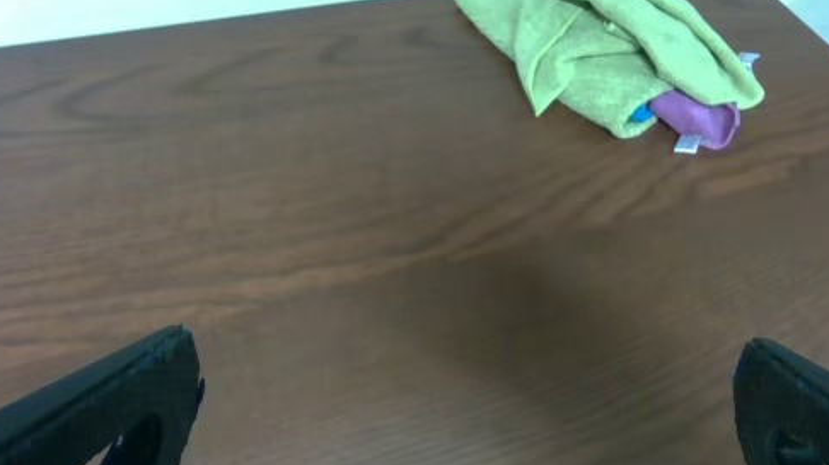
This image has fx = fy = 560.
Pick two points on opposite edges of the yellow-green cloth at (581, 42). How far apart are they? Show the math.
True span ~ 31.1 cm
Opposite edges: (463, 10), (761, 91)
Apparent span = sqrt((761 - 463)**2 + (91 - 10)**2) = 309 px
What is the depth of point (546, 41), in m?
0.50
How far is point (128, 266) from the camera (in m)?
0.40
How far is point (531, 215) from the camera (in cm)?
45.2
